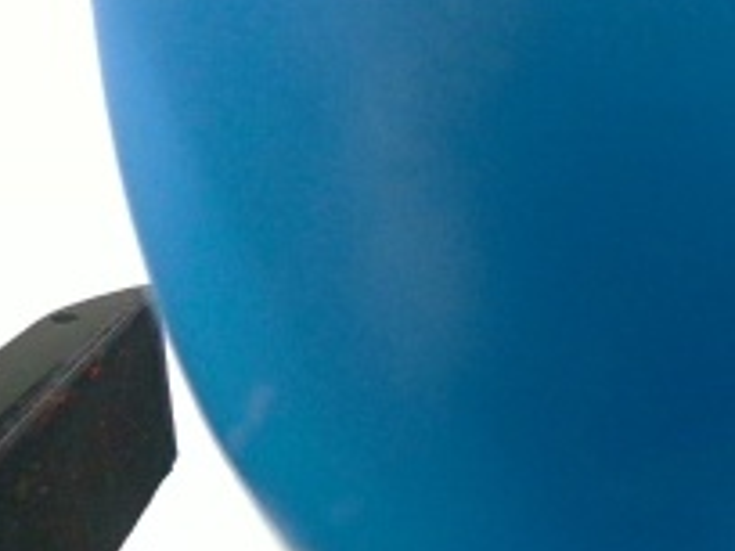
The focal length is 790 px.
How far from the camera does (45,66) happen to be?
0.26 m

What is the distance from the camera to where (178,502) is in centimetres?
17.6

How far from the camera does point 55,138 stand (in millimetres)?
239

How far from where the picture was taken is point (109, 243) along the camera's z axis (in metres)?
0.22

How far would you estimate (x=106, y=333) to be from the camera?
8.7 centimetres

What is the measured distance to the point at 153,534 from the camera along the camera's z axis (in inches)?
6.81

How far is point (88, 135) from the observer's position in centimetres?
23.9
